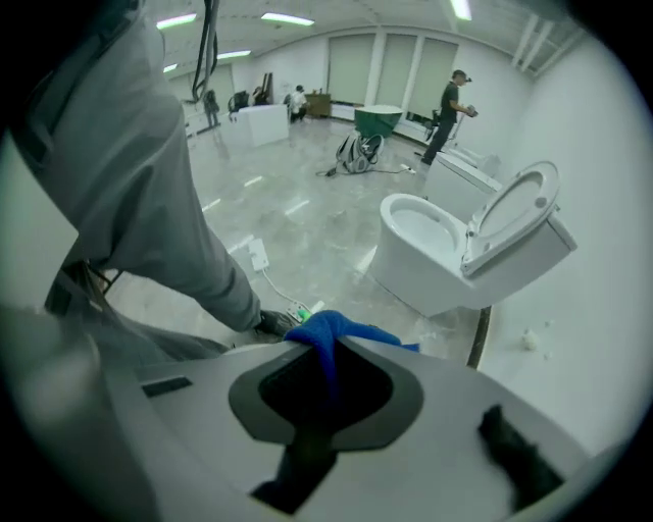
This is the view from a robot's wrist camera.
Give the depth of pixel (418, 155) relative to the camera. approximately 2.296 meters
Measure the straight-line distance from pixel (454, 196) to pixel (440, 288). approximately 0.996 meters
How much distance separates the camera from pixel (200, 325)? approximately 0.641 meters
